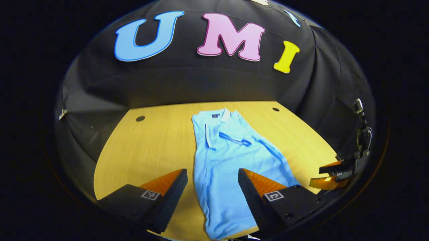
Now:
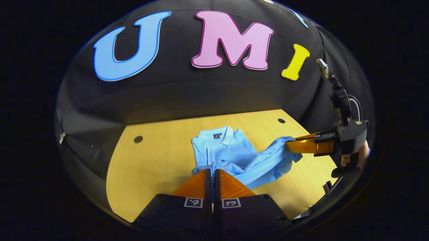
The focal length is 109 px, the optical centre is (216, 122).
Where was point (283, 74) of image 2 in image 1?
[275, 67]
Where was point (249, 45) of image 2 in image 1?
[243, 40]
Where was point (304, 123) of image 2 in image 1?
[299, 113]
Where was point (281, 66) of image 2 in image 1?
[272, 59]
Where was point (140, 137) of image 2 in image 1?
[143, 117]
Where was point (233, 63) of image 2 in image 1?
[230, 53]
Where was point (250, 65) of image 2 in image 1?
[245, 56]
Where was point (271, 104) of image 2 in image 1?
[265, 94]
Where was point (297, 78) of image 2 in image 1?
[289, 71]
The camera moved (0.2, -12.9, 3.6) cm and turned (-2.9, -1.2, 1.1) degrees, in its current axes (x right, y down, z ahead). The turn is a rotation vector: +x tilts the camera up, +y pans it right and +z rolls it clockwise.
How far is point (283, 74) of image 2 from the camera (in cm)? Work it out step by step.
Match in image 1: (275, 67)
Lens distortion: too large to triangulate
Depth ≈ 45.7 cm
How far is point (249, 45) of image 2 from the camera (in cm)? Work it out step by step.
Match in image 1: (243, 40)
Lens distortion: too large to triangulate
Depth ≈ 30.8 cm
